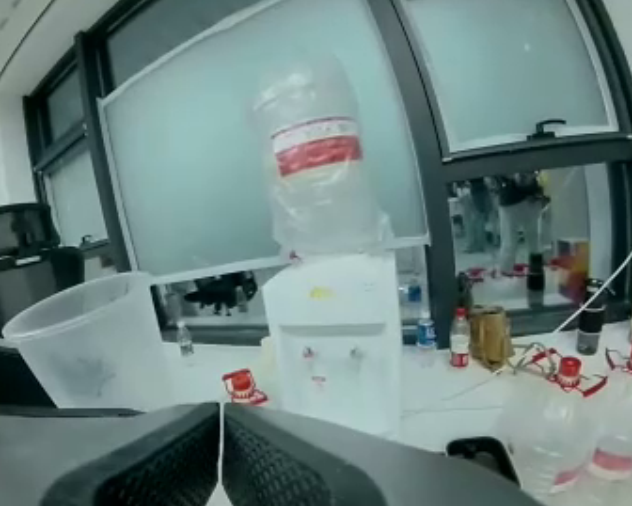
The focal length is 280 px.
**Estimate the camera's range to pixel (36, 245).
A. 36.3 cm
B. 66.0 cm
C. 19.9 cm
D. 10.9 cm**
B.

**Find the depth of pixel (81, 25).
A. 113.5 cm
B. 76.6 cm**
A.

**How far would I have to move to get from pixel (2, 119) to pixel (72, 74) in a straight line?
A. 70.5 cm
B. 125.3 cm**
A.

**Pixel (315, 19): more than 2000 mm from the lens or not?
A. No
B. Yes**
A.

